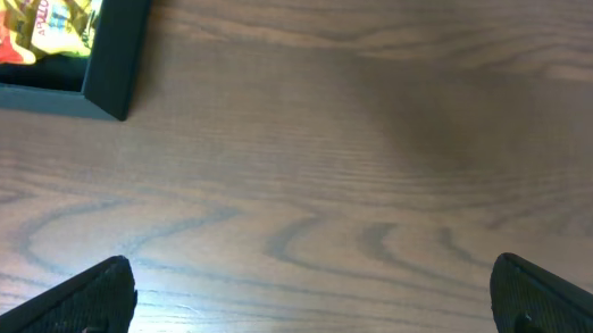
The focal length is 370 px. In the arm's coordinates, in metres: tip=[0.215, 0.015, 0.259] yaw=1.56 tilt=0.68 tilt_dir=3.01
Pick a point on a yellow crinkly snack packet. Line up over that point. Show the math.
Yellow crinkly snack packet: at (64, 8)
Where the gripper would land: (281, 252)
Offset right in the picture ≈ -0.212 m
Offset up in the picture ≈ 0.224 m
Picture right, in the arm's axes = (cos(yaw), sin(yaw)) = (cos(1.56), sin(1.56)) = (0.011, 1.000)
Picture up, in the arm's axes = (-sin(yaw), cos(yaw)) = (-1.000, 0.011)
Move = offset right × picture right + offset up × picture up = -0.212 × (0.011, 1.000) + 0.224 × (-1.000, 0.011) = (-0.226, -0.210) m
New position = tip + move = (0.215, 0.015) + (-0.226, -0.210) = (-0.011, -0.195) m
Length of the move = √((-0.226)² + (-0.210)²) = 0.309 m
Lined up before the move (within 0.02 m)? 0.309 ≥ 0.02, so no
